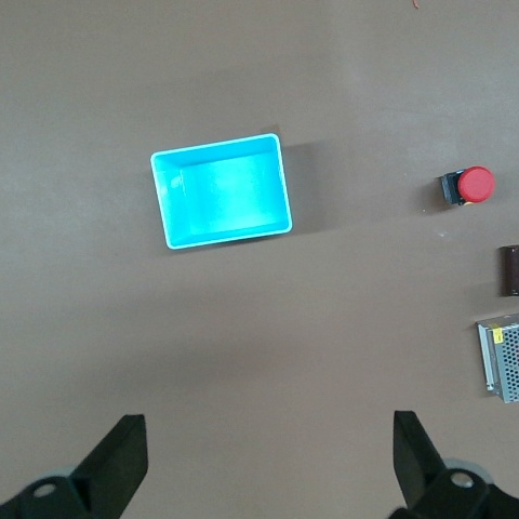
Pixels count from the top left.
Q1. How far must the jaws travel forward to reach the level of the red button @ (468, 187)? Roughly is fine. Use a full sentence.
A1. Moving straight along its axis, the tool tip reaches the level of the red button @ (468, 187) after 295 millimetres.

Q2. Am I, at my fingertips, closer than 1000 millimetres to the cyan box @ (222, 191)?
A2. Yes.

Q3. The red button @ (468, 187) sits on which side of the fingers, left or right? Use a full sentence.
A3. The red button @ (468, 187) is positioned to the gripper's right.

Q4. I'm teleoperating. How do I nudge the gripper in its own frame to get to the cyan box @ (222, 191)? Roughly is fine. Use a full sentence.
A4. The fingertips will meet the cyan box @ (222, 191) after a gripper-frame move of 88 millimetres left, 121 millimetres up and 381 millimetres forward.

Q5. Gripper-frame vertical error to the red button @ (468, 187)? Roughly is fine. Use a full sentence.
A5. The TCP, moving up or down in the gripper's frame to center on the red button @ (468, 187), needs to go 119 millimetres up.

